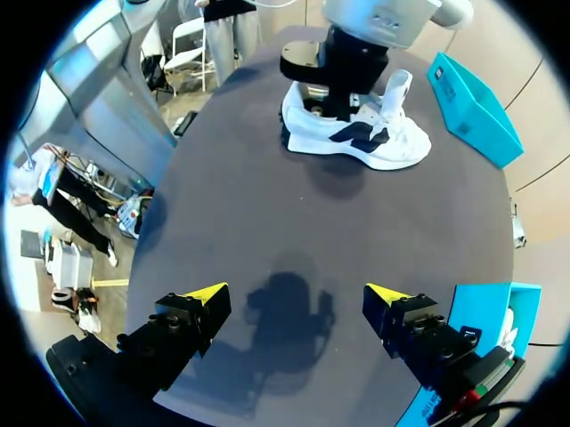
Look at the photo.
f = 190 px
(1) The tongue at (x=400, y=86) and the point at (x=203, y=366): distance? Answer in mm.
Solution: Taking depth into account, the tongue at (x=400, y=86) and the point at (x=203, y=366) are 526mm apart.
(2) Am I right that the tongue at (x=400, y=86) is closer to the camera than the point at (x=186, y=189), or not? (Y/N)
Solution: Y
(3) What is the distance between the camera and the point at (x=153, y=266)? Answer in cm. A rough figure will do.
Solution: The point at (x=153, y=266) is at a depth of 27cm.
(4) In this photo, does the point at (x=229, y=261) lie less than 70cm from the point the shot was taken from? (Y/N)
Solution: Y
